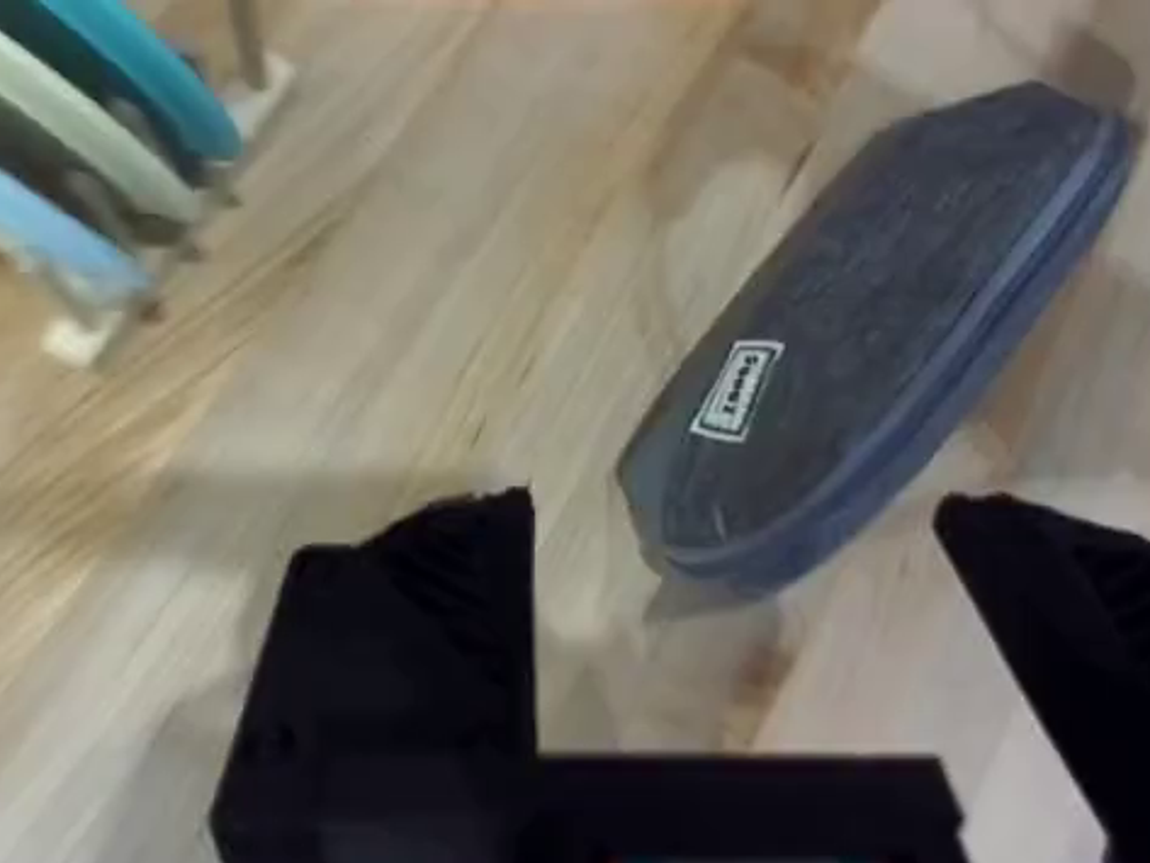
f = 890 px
(1) What's the physical length of the bag, in cm?
Solution: About 21.8 cm, I think.
(2) Give me the direct distance from the rack @ (83, 336) to the bag @ (886, 317). (Unit: cm)
Solution: roughly 24.9 cm
